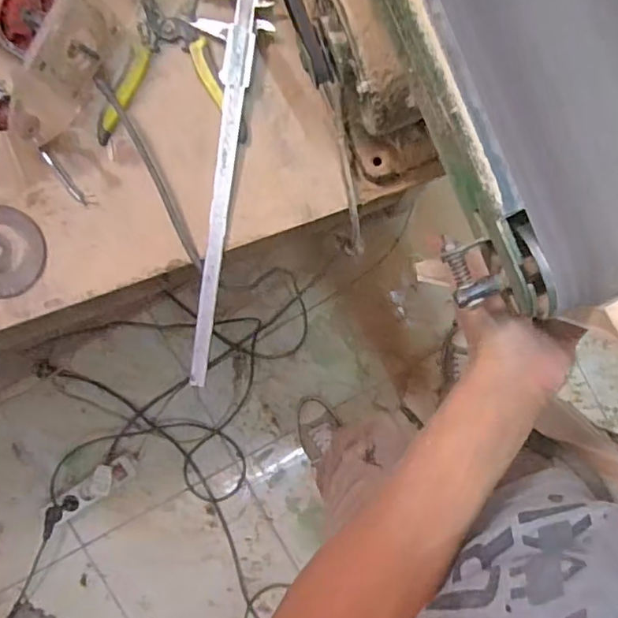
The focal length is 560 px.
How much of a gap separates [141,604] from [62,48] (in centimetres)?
125.9

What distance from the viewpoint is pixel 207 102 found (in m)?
0.568

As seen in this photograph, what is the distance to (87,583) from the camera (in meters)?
1.316

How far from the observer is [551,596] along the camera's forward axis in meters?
0.285

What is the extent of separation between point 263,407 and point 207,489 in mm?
231

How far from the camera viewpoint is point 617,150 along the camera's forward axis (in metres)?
0.275

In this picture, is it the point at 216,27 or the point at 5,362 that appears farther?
the point at 5,362

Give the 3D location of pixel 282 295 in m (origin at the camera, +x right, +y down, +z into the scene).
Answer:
(-0.056, -0.028, 1.262)

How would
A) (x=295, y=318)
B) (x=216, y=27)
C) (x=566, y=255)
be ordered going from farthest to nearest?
(x=295, y=318), (x=216, y=27), (x=566, y=255)

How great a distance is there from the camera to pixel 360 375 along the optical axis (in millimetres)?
1320

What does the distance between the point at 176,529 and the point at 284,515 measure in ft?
0.819

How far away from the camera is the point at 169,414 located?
1.298 meters

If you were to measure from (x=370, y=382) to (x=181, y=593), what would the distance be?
0.680 m

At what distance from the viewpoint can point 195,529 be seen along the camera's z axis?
1.308m

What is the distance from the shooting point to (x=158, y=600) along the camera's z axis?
1344mm

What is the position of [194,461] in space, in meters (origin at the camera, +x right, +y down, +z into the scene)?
(-0.257, 0.349, 1.291)

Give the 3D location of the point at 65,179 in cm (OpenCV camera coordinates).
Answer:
(-23.4, -12.5, 56.9)

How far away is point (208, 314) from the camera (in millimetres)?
563

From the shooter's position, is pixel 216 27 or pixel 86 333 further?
pixel 86 333

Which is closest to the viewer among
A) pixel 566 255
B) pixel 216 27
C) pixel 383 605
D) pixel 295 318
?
pixel 566 255

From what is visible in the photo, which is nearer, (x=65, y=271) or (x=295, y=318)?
(x=65, y=271)

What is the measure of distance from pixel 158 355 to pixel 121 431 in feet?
0.608

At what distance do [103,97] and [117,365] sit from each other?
0.837 m
